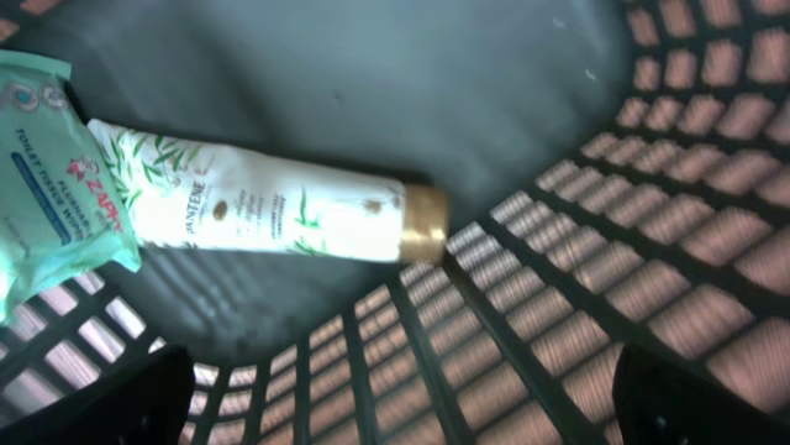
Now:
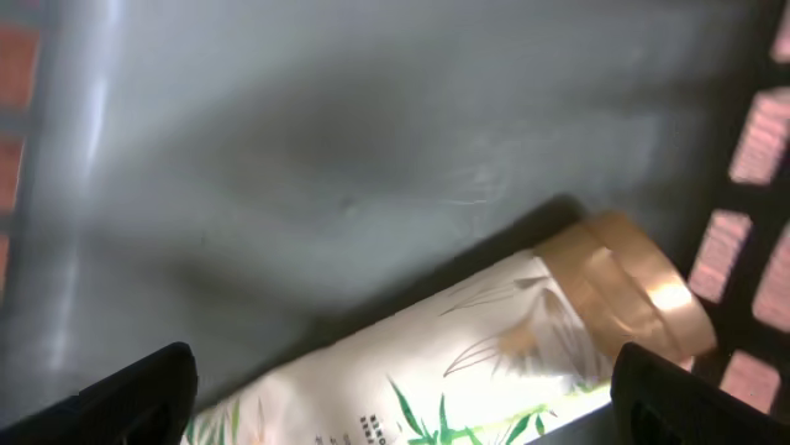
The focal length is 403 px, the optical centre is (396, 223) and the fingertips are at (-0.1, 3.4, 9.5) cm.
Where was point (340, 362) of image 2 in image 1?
[278, 166]
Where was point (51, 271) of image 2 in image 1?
out of view
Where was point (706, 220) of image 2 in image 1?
[469, 222]
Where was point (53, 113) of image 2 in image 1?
out of view
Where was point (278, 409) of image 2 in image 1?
[224, 164]
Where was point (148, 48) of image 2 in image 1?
out of view
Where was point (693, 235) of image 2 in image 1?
[460, 223]
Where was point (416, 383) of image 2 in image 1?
[316, 197]
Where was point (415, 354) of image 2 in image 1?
[324, 185]
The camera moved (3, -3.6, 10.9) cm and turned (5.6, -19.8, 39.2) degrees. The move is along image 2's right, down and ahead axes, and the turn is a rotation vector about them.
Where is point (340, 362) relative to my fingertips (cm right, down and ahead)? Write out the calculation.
In image 1: (278, 166)
Lens distortion: small
Corrected for the turn = (278, 166) rotated by (-5.6, 19.8, -39.2) degrees = (414, 243)
Parallax in y = 243 − 362 = -119 px
Pixels from centre = 243 − 223 = 20 px
Depth = (focal length × move down − pixels from centre × move ahead) ÷ parallax = (403 × (-3.6) − 20 × 10.9) ÷ (-119) = (-1450.8 − 218) ÷ (-119) = -1668.8 ÷ (-119) = 14.0 cm
Right of the camera = (x − centre x) × depth ÷ focal length = (340 − 396) × 14.0 ÷ 403 = -1.9 cm
Down from the camera = (y − centre y) × depth ÷ focal length = (362 − 223) × 14.0 ÷ 403 = 4.8 cm
From the fingertips = (right, down, depth) − fingertips = (-1.9, 4.8, 14.0) − (-0.1, 3.4, 9.5) = (-1.8, 1.4, 4.5) cm
Would closing now pinch that exact spot? no
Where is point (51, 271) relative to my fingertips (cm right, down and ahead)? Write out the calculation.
In image 1: out of view, so can't triangulate
Depth ≈ 15.8 cm
Right of the camera ≈ -13.8 cm
Down from the camera ≈ 1.9 cm
From the fingertips = (right, down, depth) − fingertips = (-13.8, 1.9, 15.8) − (-0.1, 3.4, 9.5) = (-13.7, -1.5, 6.3) cm
Would closing now pinch that exact spot? no
